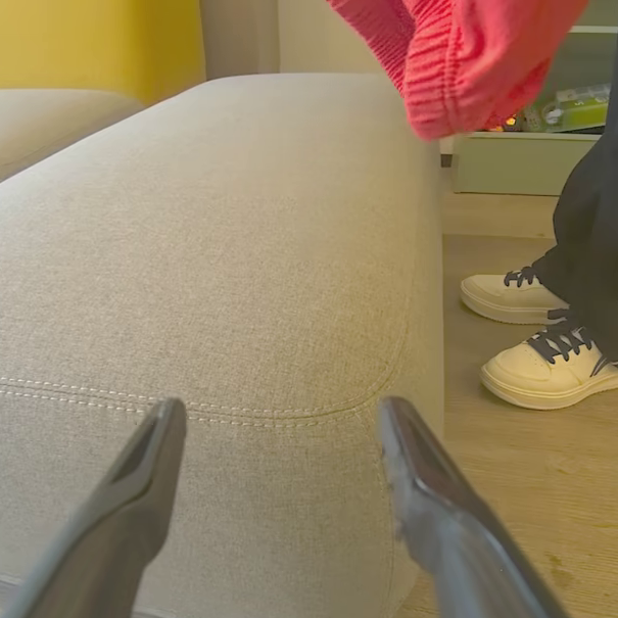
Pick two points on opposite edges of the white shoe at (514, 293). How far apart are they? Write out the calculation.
Real size ≈ 10.5 cm
Endpoints: (514, 272), (514, 323)
Size in pixels = 323 - 272 = 51 px
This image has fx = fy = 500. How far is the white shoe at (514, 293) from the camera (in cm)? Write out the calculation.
Depth = focal length * real size / size in pixels = 500 * 10.5 / 51 = 102.9 cm
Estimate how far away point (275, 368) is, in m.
0.312
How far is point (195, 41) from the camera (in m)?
1.189
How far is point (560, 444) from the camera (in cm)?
72.0
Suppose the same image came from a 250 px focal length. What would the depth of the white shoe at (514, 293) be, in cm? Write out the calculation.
Depth = focal length * real size / size in pixels = 250 * 10.5 / 51 = 51.5 cm
